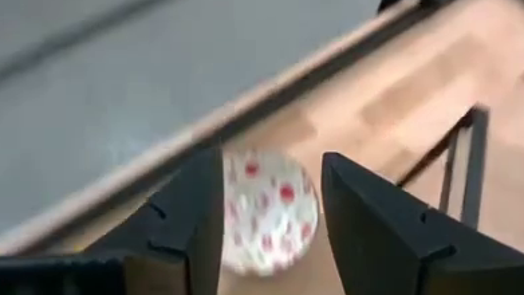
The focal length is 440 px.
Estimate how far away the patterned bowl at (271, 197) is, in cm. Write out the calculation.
Real size ≈ 13.3 cm
Opposite edges: (268, 275), (272, 153)
Size in the image = sqrt((272 - 268)^2 + (275 - 153)^2) = 122 px
Distance = focal length * real size / size in the image = 440 * 13.3 / 122 = 48.0 cm
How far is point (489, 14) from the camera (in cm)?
62.7
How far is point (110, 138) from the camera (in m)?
1.500
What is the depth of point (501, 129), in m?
0.520
